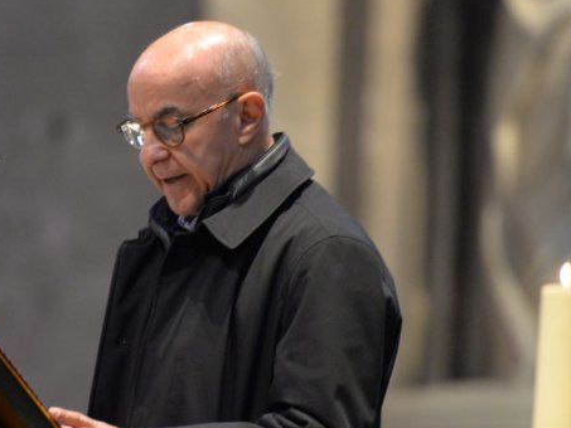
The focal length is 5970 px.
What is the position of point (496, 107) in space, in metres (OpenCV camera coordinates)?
(0.65, -0.33, 18.57)

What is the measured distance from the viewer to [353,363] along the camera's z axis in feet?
24.3

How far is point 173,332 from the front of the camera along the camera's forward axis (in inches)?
306

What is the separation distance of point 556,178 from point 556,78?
31cm

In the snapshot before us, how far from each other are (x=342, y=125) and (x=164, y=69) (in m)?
11.1

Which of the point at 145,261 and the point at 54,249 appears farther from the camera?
the point at 54,249

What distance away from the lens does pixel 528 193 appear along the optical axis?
724 inches

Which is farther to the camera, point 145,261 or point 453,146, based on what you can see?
point 453,146

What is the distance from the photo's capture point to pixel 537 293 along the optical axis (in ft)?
60.1

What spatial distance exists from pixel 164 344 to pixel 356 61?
1105 centimetres

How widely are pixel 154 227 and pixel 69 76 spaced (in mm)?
11260

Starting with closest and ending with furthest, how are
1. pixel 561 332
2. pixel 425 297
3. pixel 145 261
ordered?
pixel 145 261, pixel 561 332, pixel 425 297

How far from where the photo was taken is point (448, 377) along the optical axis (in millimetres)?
18939

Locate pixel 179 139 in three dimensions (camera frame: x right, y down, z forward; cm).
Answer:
(-14, -10, 768)

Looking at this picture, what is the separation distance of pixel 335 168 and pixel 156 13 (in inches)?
29.8

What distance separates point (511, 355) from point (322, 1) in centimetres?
129

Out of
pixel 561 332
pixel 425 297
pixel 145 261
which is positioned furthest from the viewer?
pixel 425 297

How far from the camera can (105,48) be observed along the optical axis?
1904 centimetres

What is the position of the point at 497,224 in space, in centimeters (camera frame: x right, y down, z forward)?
(66, 3, 1857)

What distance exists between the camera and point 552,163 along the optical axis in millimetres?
18261

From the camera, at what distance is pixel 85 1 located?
1915cm

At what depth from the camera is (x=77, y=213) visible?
62.2 feet
